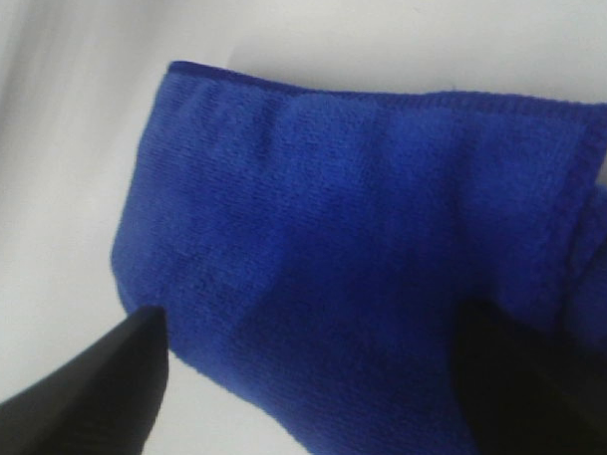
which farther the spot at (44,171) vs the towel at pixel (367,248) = the spot at (44,171)
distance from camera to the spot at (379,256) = 129 millimeters
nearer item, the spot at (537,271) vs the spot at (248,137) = the spot at (537,271)
